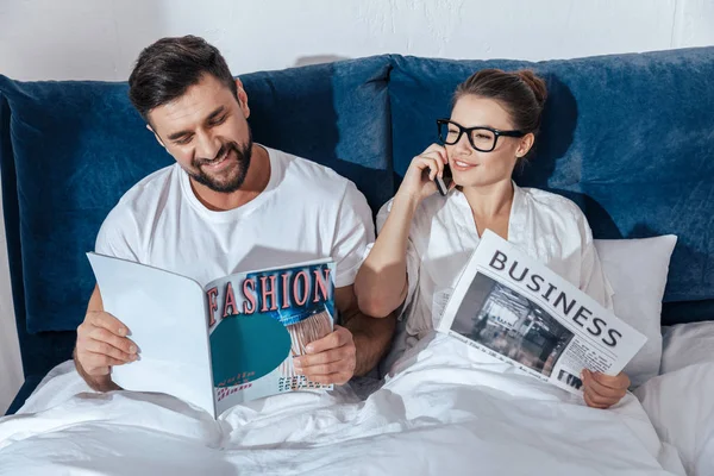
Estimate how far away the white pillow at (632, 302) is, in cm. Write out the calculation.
Endpoints: (627, 238), (637, 386)
Physical span ≈ 34.9 cm
Span in pixels = sqrt((637 - 627)^2 + (386 - 238)^2) = 148 px
Focal length ≈ 770 px
Depth = focal length * physical span / span in pixels = 770 * 34.9 / 148 = 181.6 cm
